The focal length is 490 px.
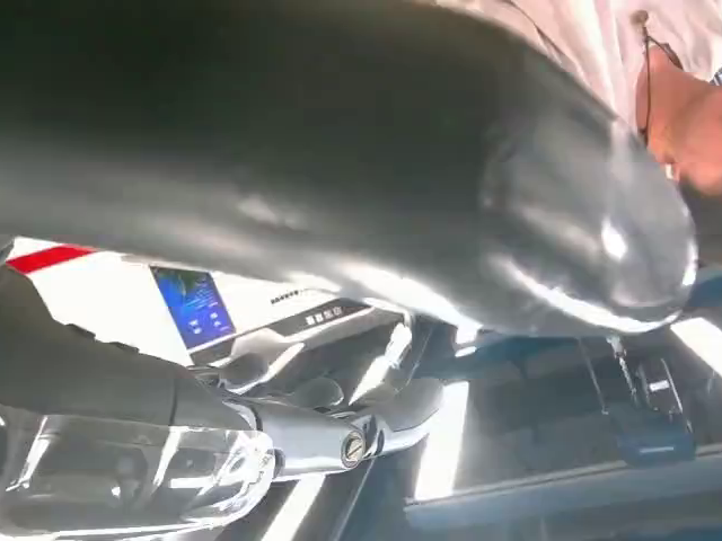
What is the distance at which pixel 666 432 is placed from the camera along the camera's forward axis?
6.084ft

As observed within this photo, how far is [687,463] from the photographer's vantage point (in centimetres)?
189.1

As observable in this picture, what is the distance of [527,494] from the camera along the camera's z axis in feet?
7.085

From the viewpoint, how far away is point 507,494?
220.3 cm

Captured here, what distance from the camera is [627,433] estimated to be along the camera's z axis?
1908mm

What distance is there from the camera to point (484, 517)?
224.7 centimetres

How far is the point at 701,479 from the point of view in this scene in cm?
186.6
